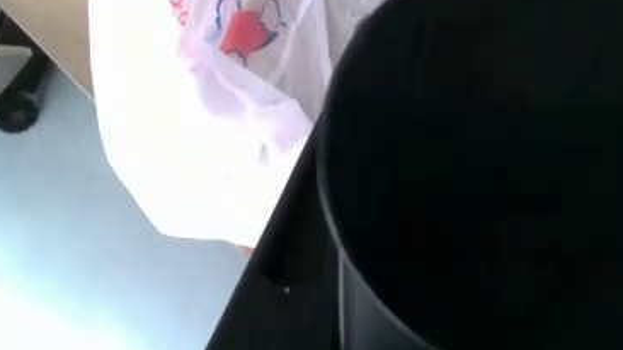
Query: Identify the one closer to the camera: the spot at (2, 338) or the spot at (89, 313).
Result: The spot at (89, 313).
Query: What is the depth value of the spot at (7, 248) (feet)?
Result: 6.4 ft.
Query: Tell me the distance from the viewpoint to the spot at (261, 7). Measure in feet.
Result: 1.4 ft.
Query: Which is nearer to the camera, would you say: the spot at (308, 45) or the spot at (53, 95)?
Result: The spot at (308, 45).
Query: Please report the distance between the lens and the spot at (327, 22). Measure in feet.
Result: 1.2 ft.
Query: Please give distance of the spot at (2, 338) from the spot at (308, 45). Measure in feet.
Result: 6.1 ft.
